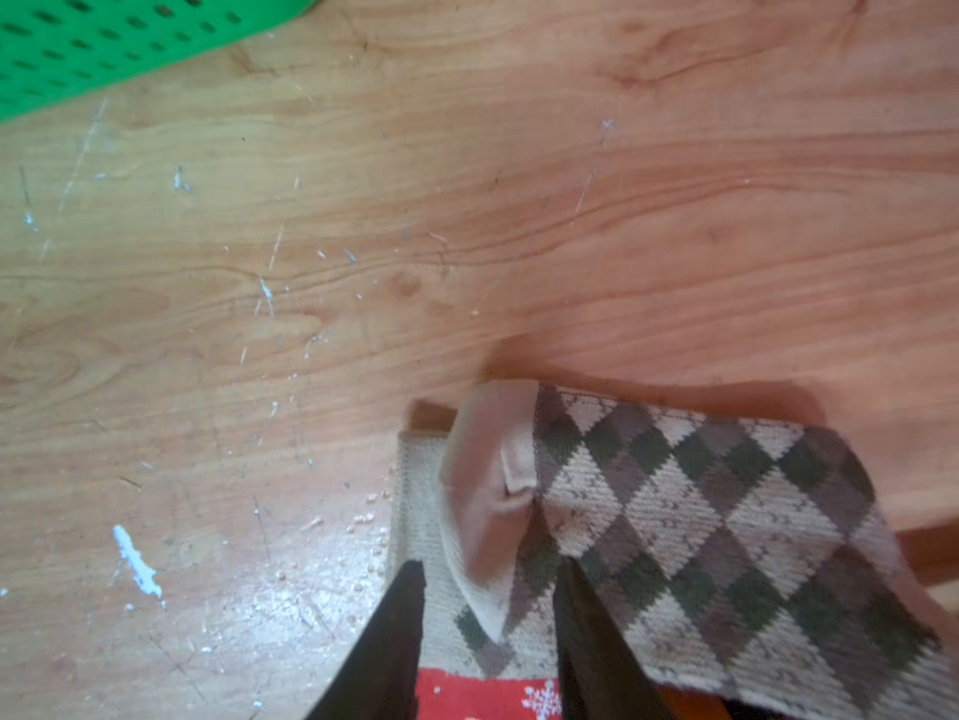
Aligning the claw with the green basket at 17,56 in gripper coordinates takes 12cm left and 10cm up.
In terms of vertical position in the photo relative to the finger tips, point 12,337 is further up.
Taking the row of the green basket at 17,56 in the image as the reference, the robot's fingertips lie below it.
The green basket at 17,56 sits 17cm from the gripper's fingertips.
